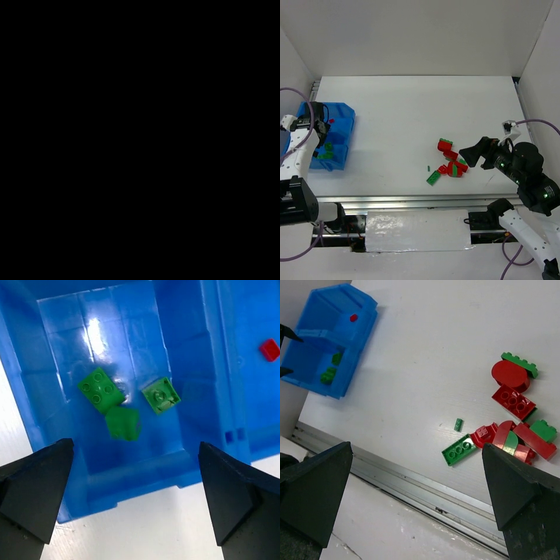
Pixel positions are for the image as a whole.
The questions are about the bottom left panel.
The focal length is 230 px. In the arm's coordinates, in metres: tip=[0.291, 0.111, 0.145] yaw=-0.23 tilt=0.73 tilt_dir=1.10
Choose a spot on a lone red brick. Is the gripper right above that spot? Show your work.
Lone red brick: at (270, 350)
Going straight down, the gripper lands at: (118, 419)
Error right in the image ≈ 0.191 m
Error up in the image ≈ 0.080 m
Image right, in the arm's axes = (cos(yaw), sin(yaw)) = (cos(-0.23), sin(-0.23)) = (0.974, -0.228)
Image up, in the arm's axes = (-sin(yaw), cos(yaw)) = (0.228, 0.974)
Move = error right · image right + error up · image up = 0.191 · (0.974, -0.228) + 0.080 · (0.228, 0.974) = (0.204, 0.034) m
New position = tip + move = (0.291, 0.111) + (0.204, 0.034) = (0.495, 0.145) m
Distance to move = √(0.204² + 0.034²) = 0.207 m
Lined up (within 0.02 m)? 0.207 ≥ 0.02, so no
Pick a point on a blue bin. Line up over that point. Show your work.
Blue bin: at (232, 394)
Going straight down, the gripper lands at: (118, 419)
Error right in the image ≈ 0.080 m
Error up in the image ≈ 0.032 m
Image right, in the arm's axes = (cos(yaw), sin(yaw)) = (cos(-0.23), sin(-0.23)) = (0.974, -0.228)
Image up, in the arm's axes = (-sin(yaw), cos(yaw)) = (0.228, 0.974)
Move = error right · image right + error up · image up = 0.080 · (0.974, -0.228) + 0.032 · (0.228, 0.974) = (0.085, 0.013) m
New position = tip + move = (0.291, 0.111) + (0.085, 0.013) = (0.376, 0.124) m
Distance to move = √(0.085² + 0.013²) = 0.086 m
Lined up before moving (within 0.02 m)? 0.086 ≥ 0.02, so no
